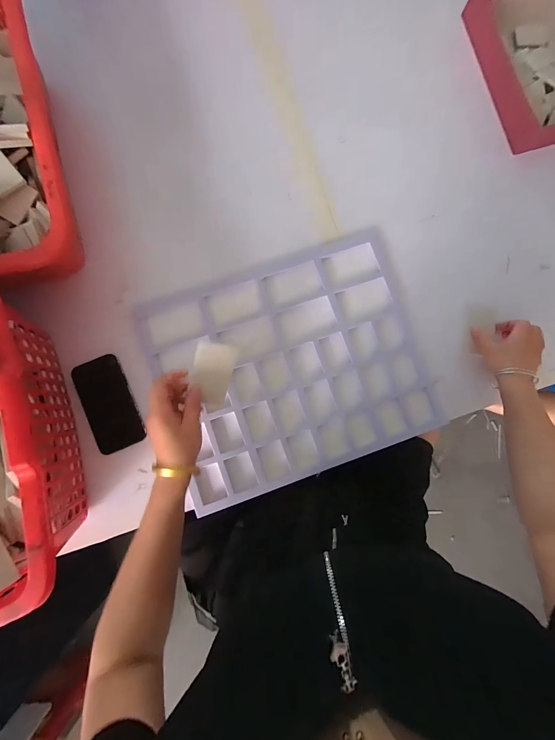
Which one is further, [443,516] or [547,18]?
[443,516]

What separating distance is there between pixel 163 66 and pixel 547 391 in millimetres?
1352

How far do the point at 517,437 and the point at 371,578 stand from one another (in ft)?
0.92

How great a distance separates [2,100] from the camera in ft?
1.45

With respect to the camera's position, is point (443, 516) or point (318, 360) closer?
point (318, 360)

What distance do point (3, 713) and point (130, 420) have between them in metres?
0.70

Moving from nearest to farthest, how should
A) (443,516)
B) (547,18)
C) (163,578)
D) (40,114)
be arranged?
1. (163,578)
2. (40,114)
3. (547,18)
4. (443,516)

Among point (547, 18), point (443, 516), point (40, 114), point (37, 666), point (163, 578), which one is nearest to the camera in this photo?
point (163, 578)

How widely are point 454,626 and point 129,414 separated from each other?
54.4 centimetres

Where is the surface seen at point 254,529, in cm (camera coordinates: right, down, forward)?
(-3.5, 24.6, 48.7)

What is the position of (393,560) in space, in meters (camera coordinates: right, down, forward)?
(0.170, 0.281, 0.465)

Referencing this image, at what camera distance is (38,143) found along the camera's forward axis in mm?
404

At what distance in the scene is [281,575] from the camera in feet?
1.52

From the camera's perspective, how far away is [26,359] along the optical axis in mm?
408

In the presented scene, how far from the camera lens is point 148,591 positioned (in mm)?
352

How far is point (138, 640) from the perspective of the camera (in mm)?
339

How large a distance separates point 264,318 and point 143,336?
20.0 centimetres

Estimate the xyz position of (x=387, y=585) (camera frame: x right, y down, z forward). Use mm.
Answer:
(157, 308, 451)

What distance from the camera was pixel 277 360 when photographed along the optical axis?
20.27 inches

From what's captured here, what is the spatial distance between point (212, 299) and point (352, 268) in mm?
241

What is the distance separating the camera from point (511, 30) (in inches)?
23.12

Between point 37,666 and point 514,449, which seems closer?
point 514,449

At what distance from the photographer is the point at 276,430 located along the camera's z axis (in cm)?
50.3
